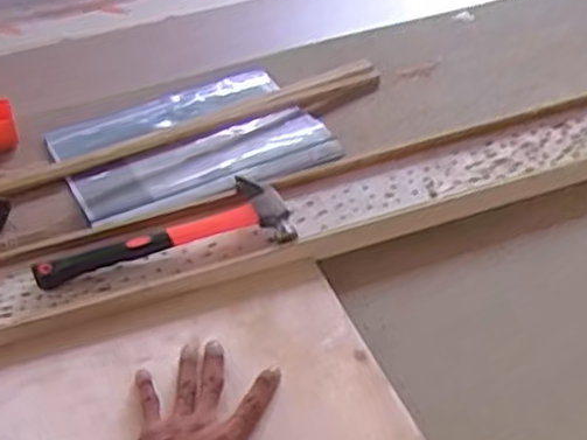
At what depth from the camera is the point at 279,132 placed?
1.051m

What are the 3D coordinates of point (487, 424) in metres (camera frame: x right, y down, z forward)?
(0.165, 0.175, 0.704)

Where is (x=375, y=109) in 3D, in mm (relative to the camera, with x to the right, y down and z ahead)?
(109, -148, 1104)

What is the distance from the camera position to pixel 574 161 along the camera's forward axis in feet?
3.152

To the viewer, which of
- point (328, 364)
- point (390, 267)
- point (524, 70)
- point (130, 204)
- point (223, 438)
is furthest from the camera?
point (524, 70)

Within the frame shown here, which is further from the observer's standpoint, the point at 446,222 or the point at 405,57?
the point at 405,57

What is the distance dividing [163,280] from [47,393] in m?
0.161

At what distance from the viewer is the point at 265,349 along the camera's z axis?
75.3cm

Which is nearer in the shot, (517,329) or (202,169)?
(517,329)

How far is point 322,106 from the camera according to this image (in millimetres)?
1106

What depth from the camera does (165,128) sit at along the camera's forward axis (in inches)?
40.75

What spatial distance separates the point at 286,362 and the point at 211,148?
36.7 centimetres

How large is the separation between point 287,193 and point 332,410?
297 millimetres

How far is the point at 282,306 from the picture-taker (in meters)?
0.801

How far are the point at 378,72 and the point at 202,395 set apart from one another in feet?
2.024

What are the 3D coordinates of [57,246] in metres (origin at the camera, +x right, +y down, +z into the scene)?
(-0.248, 0.028, 0.838)

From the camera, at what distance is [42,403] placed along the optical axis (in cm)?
70.4

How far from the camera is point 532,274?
2.753ft

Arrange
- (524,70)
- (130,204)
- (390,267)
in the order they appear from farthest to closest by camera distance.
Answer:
(524,70) > (130,204) > (390,267)

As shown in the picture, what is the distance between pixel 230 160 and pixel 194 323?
0.289 m

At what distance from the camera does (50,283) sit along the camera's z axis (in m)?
0.802

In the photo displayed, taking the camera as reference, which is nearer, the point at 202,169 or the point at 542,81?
the point at 202,169

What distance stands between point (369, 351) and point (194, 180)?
33.8 centimetres
